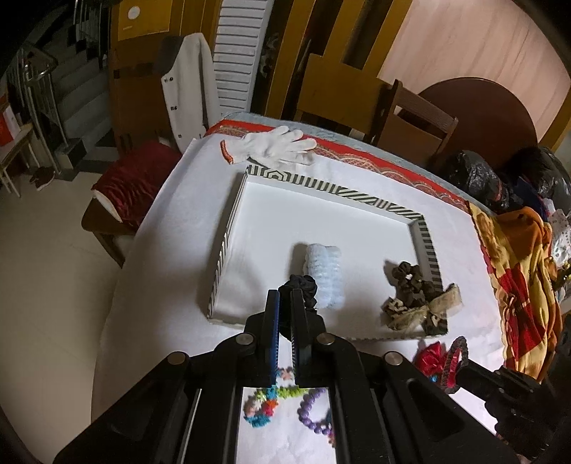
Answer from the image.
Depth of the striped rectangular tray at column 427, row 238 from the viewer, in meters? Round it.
0.34 m

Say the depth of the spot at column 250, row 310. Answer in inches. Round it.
9 in

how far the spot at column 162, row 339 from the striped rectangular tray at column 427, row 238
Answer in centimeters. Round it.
43 cm

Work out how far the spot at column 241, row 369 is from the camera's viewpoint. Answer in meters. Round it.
0.07 m

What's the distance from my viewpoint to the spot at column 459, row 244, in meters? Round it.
0.42 m

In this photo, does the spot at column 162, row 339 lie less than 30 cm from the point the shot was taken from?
yep

